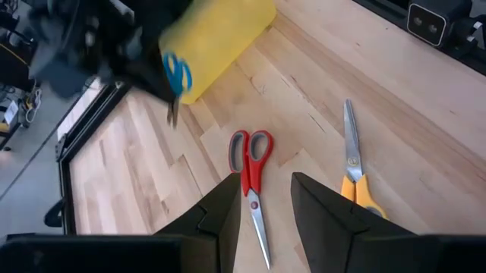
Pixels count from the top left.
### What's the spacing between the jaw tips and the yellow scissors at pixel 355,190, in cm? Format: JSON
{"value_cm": 20.7}

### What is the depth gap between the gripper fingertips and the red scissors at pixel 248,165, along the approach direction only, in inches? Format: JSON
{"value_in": 9.1}

